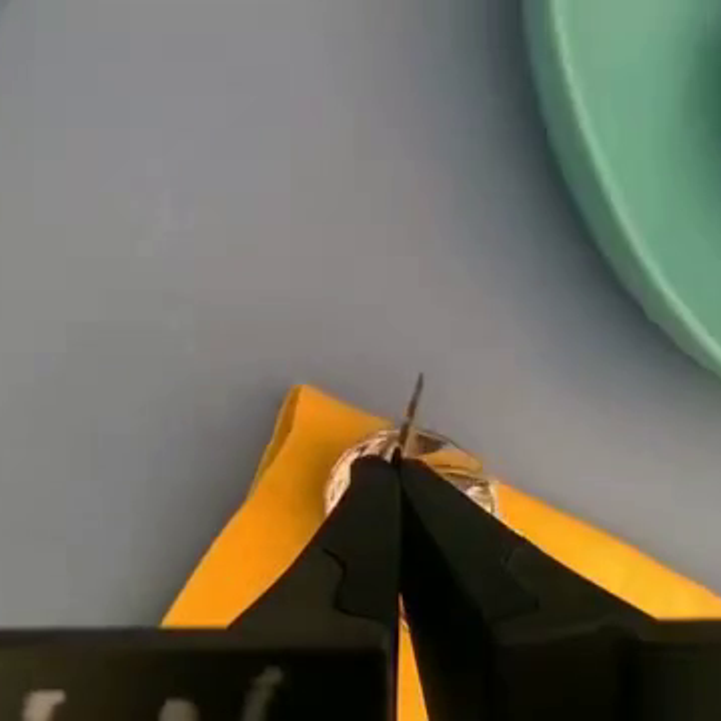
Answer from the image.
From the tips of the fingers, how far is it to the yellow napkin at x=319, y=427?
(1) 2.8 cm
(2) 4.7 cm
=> (2)
